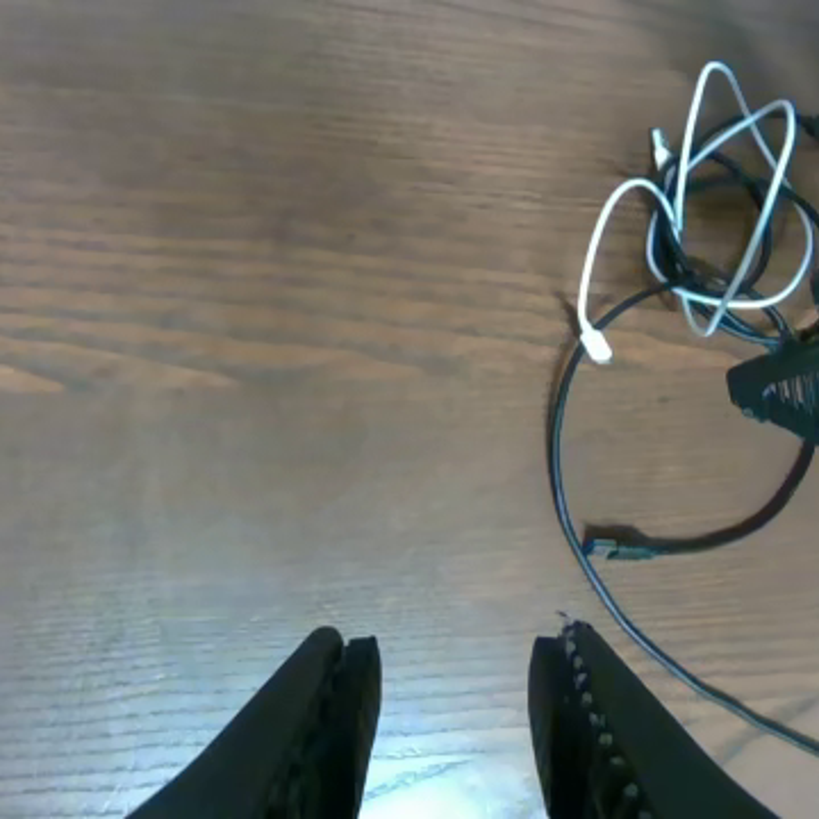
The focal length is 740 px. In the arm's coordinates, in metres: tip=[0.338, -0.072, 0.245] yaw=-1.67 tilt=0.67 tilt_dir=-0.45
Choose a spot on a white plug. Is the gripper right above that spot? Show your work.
White plug: at (594, 342)
Going straight down, the gripper lands at: (309, 571)
Offset right in the picture ≈ 0.137 m
Offset up in the picture ≈ 0.114 m
Picture right, in the arm's axes = (cos(yaw), sin(yaw)) = (cos(-1.67), sin(-1.67)) = (-0.099, -0.995)
Picture up, in the arm's axes = (-sin(yaw), cos(yaw)) = (0.995, -0.099)
Move = offset right * picture right + offset up * picture up = 0.137 * (-0.099, -0.995) + 0.114 * (0.995, -0.099) = (0.100, -0.148) m
New position = tip + move = (0.338, -0.072) + (0.100, -0.148) = (0.438, -0.220) m
Length of the move = sqrt(0.100^2 + (-0.148)^2) = 0.179 m
Lined up (within 0.02 m)? 0.179 >= 0.02, so no
